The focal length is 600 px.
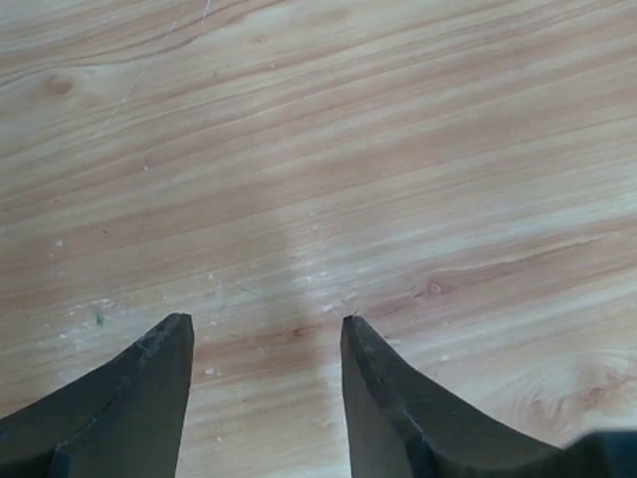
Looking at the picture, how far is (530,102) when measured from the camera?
23.7 cm

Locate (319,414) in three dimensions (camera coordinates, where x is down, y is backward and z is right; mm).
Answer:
(63, -213, 0)

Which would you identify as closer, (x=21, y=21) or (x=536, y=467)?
(x=536, y=467)

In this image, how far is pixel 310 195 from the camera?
0.734ft

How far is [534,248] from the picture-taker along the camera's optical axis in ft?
0.752

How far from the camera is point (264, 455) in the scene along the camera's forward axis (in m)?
0.210

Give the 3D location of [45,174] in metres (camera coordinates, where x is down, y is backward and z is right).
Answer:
(-0.024, -0.215, -0.101)

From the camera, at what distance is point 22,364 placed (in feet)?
0.675

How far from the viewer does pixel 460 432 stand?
0.257ft

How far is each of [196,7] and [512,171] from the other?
0.448ft

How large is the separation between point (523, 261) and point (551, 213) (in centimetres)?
2.2

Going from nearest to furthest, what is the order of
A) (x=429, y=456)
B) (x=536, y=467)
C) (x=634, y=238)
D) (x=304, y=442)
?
(x=536, y=467), (x=429, y=456), (x=304, y=442), (x=634, y=238)

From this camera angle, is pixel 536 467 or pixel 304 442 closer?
pixel 536 467

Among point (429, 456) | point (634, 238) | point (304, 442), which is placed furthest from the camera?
point (634, 238)

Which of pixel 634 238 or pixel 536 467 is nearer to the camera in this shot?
pixel 536 467

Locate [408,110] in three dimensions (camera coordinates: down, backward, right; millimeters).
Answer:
(-49, -232, 34)

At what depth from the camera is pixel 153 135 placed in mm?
221

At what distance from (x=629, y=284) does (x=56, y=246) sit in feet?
0.703

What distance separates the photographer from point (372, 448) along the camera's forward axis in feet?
0.287

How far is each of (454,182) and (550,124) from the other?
0.045 metres

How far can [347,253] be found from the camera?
22.2 cm

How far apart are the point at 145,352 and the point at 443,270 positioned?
0.137 m

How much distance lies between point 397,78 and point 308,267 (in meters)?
0.081
